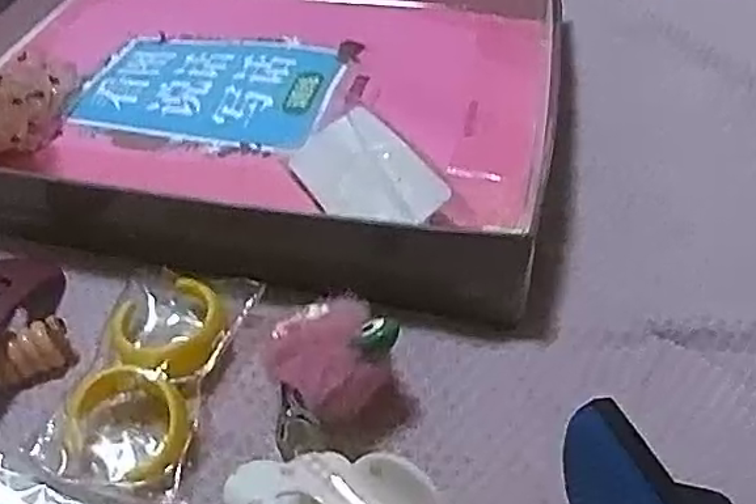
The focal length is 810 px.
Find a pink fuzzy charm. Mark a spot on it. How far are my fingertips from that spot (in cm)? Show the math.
Where the fingertips would meet: pixel (274, 414), depth ~ 12.9 cm
Pink fuzzy charm: pixel (329, 351), depth ~ 22.3 cm
Ahead = object depth - fingertip depth = 22.3 - 12.9 = 9.4 cm
Right of the fingertips ~ 1.6 cm
Down from the fingertips ~ 0.8 cm
Straight-line distance = sqrt(ahead**2 + right**2 + down**2) = sqrt(9.4**2 + 1.6**2 + 0.8**2) = 9.6 cm
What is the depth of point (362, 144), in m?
0.32
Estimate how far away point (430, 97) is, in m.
0.37
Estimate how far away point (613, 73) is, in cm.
36.0
